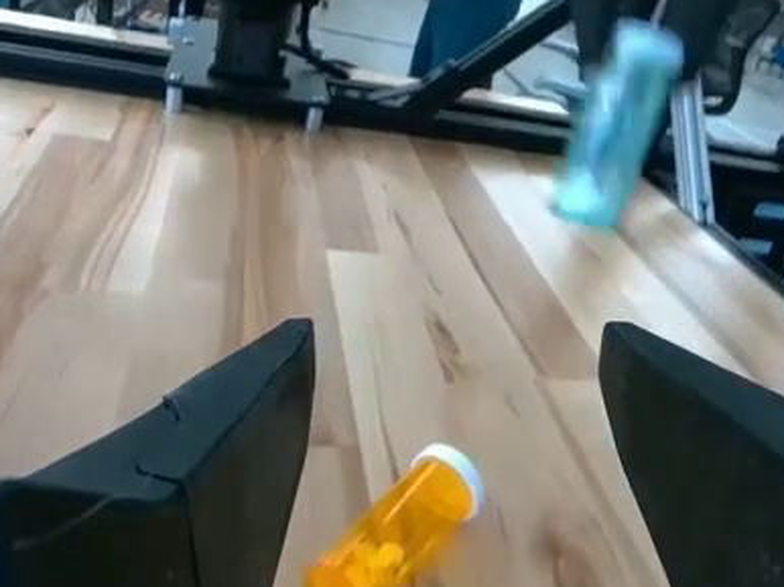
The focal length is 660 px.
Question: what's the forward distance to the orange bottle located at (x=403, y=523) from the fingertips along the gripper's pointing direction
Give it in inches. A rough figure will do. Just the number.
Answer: 3

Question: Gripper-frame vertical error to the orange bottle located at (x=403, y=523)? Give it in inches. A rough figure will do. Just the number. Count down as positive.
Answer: 4

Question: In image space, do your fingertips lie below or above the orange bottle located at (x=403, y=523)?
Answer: Above

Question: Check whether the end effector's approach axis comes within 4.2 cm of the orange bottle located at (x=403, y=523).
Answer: No

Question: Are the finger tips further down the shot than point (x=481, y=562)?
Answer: No

